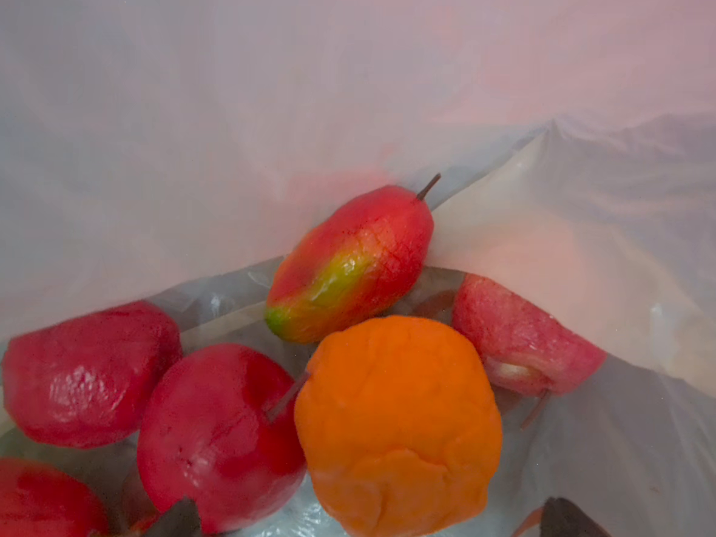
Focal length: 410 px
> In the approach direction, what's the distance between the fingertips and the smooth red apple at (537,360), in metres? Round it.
The smooth red apple at (537,360) is 0.07m ahead.
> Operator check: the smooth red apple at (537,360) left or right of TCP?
Hmm, right.
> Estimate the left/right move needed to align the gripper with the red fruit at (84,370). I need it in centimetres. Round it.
About 11cm left, I think.
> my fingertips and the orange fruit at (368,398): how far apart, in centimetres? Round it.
About 3cm from the orange fruit at (368,398).
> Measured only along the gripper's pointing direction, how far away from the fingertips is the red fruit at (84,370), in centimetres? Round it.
Still 6cm.
